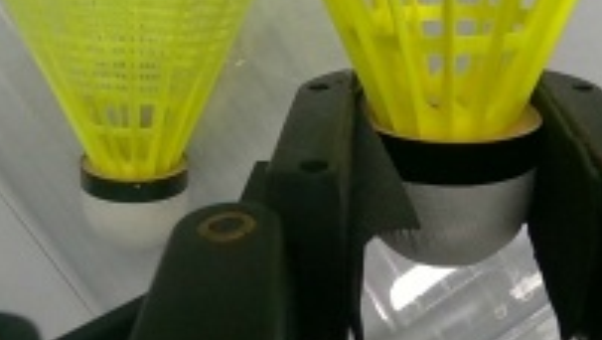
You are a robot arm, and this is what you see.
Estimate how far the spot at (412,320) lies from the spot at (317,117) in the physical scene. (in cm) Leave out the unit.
13.5

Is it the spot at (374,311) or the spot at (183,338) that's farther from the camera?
spot at (374,311)

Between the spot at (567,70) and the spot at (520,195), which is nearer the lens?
spot at (520,195)

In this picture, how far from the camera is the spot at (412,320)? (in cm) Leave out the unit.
20.5

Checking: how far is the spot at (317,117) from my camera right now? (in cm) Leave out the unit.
8.6

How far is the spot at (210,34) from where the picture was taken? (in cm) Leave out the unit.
15.5

